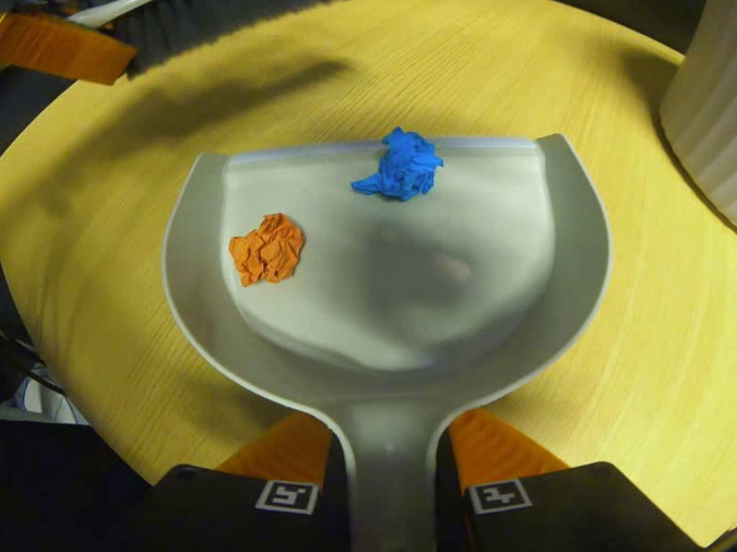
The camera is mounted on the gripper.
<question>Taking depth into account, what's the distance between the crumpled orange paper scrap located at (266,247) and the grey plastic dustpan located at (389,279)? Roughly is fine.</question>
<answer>~6 centimetres</answer>
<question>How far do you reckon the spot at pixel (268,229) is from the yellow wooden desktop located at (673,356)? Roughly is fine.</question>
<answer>I'd say 24 centimetres.</answer>
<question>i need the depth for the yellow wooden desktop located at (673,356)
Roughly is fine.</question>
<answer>The yellow wooden desktop located at (673,356) sits about 13 centimetres away.</answer>
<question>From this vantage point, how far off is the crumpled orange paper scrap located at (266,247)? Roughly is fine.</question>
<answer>Estimated at 17 centimetres.</answer>
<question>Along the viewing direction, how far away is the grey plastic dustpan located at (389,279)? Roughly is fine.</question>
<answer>16 centimetres, roughly.</answer>
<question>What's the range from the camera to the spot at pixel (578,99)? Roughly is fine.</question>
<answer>Around 20 centimetres.</answer>
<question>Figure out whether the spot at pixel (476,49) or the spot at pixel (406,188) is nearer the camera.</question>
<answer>The spot at pixel (406,188) sits closer.</answer>
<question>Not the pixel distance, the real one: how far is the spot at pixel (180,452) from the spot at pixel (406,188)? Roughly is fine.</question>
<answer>I'd say 21 centimetres.</answer>
